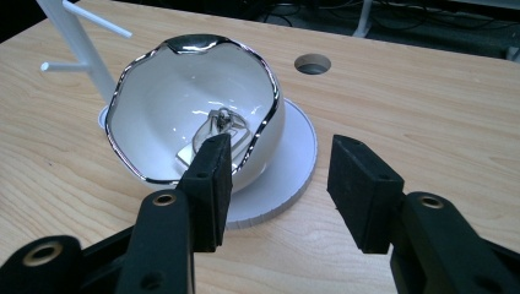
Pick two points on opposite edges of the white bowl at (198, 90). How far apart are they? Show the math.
True size ≈ 13.4 cm
Opposite edges: (108, 109), (284, 115)
Size in the image = √((284 − 108)² + (115 − 109)²) = 176 px
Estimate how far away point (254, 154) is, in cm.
17.9
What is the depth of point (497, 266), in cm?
5.0
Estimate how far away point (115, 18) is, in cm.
50.7
